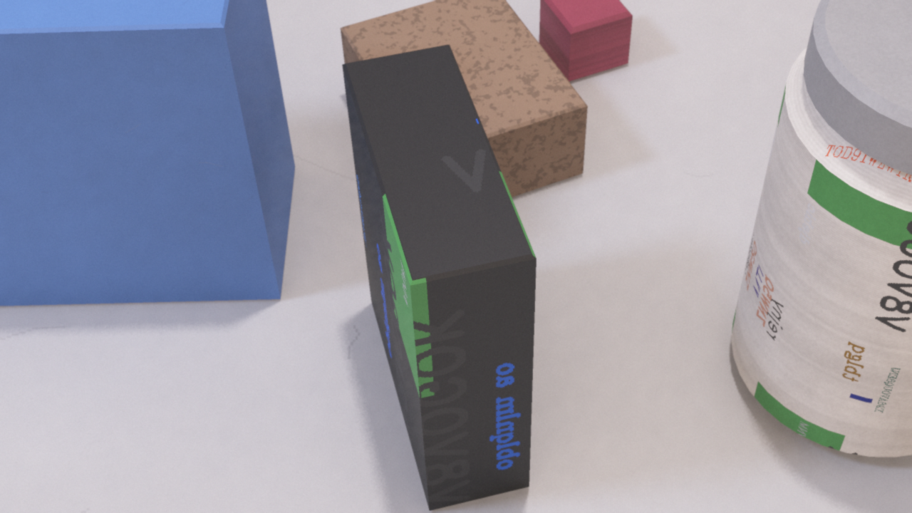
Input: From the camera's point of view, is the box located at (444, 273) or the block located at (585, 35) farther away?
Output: The block.
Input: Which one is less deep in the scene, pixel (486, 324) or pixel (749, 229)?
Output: Pixel (486, 324).
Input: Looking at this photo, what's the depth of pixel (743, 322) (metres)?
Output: 0.31 m.
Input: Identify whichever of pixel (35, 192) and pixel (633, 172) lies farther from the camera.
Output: Pixel (633, 172).
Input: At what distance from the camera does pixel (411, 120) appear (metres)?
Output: 0.27 m.
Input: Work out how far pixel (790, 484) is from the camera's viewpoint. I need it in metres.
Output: 0.31 m.
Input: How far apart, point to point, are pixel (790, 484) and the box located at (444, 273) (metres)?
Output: 0.12 m.
